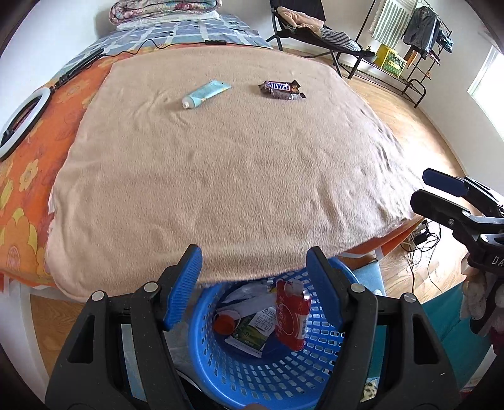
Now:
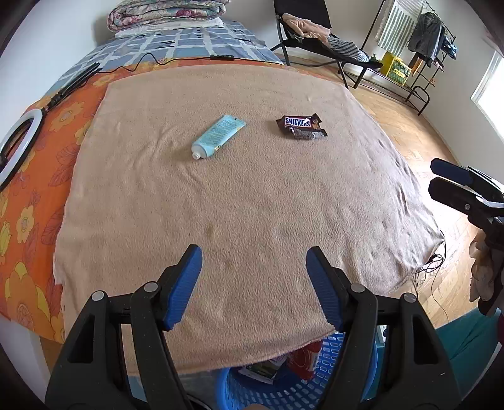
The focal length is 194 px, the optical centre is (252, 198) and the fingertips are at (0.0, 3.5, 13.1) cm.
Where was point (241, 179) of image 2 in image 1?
[222, 122]
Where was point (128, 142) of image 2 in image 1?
[130, 100]
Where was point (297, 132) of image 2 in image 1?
[276, 92]
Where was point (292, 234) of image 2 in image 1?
[265, 162]
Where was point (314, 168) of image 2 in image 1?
[290, 118]
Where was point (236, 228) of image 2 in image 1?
[214, 154]
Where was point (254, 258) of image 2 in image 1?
[229, 178]
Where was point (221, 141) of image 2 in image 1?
[208, 95]
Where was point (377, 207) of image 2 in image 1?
[354, 156]
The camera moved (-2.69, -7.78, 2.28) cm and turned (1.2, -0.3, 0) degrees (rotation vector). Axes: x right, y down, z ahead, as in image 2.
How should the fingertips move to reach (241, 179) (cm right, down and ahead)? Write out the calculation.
Same point in image 1: (222, 122)
Lens distortion: too large to triangulate
Depth ≈ 23.2 cm
Right of the camera = (x − centre x) × depth / focal length = (241 − 252) × 23.2 / 194 = -1.3 cm
Down from the camera = (y − centre y) × depth / focal length = (179 − 198) × 23.2 / 194 = -2.3 cm
Offset = (right, down, depth) − fingertips = (-1.3, -2.3, 23.2) − (0.0, 3.5, 13.1) = (-1.3, -5.8, 10.1) cm
Between the fingers? no
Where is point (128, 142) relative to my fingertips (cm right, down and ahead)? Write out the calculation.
Same point in image 1: (130, 100)
Lens distortion: too large to triangulate
Depth ≈ 22.9 cm
Right of the camera ≈ -17.8 cm
Down from the camera ≈ -8.1 cm
Offset = (right, down, depth) − fingertips = (-17.8, -8.1, 22.9) − (0.0, 3.5, 13.1) = (-17.8, -11.6, 9.8) cm
Between the fingers? no
